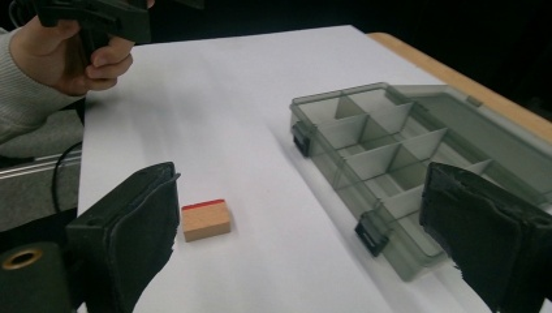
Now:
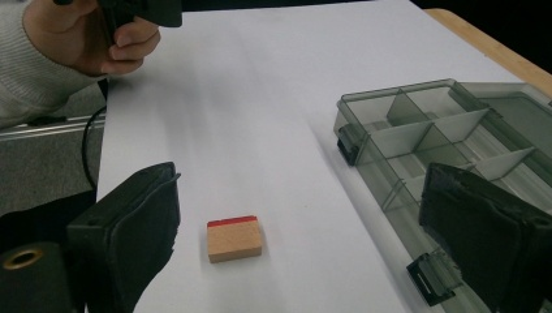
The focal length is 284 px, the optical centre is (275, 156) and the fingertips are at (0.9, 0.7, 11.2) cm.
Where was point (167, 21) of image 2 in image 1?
[138, 38]
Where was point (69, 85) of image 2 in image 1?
[49, 104]
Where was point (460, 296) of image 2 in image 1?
[397, 245]
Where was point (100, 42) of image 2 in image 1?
[78, 66]
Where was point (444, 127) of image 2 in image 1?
[380, 119]
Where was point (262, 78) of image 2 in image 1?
[226, 93]
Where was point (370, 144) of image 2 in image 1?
[318, 135]
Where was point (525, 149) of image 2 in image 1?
[441, 130]
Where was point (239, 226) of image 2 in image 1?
[209, 208]
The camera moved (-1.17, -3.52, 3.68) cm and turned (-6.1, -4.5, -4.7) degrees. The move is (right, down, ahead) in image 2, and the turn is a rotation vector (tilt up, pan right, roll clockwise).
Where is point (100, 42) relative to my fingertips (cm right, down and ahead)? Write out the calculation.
Same point in image 1: (78, 66)
Lens distortion: small
Without the rotation = (78, 66) rotated by (6.1, 4.5, 4.7) degrees = (111, 22)
Disparity in y = 22 - 42 = -20 px
Pixels from centre = 22 - 156 = -134 px
Depth = (focal length * move down - pixels from centre * move ahead) / disparity = (284 * (-3.52) - (-134) * 3.68) / (-20) = (-999.68 - (-493.12)) / (-20) = -506.56 / (-20) = 25.3 cm
Right of the camera ~ -15.7 cm
Down from the camera ~ -10.3 cm
From the fingertips = (right, down, depth) - fingertips = (-15.7, -10.3, 25.3) - (0.9, 0.7, 11.2) = (-16.6, -11.0, 14.1) cm
Between the fingers? no
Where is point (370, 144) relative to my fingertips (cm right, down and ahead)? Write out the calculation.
Same point in image 1: (318, 135)
Lens distortion: small
Without the rotation = (318, 135) rotated by (6.1, 4.5, 4.7) degrees = (345, 108)
Disparity in y = 108 - 144 = -36 px
Pixels from centre = 108 - 156 = -48 px
Depth = (focal length * move down - pixels from centre * move ahead) / disparity = (284 * (-3.52) - (-48) * 3.68) / (-36) = (-999.68 - (-176.64)) / (-36) = -823.04 / (-36) = 22.9 cm
Right of the camera = (x - centre x) * depth / focal length = (370 - 275) * 22.9 / 284 = 7.7 cm
Down from the camera = (y - centre y) * depth / focal length = (144 - 156) * 22.9 / 284 = -1.0 cm
From the fingertips = (right, down, depth) - fingertips = (7.7, -1.0, 22.9) - (0.9, 0.7, 11.2) = (6.8, -1.7, 11.7) cm
Between the fingers? no
